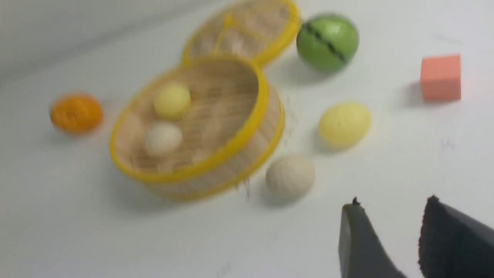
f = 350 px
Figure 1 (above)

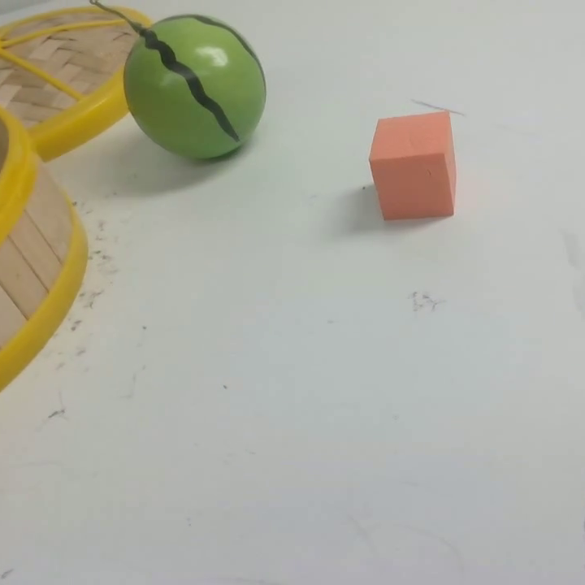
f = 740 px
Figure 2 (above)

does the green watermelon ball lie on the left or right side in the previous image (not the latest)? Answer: right
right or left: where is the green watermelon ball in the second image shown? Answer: left
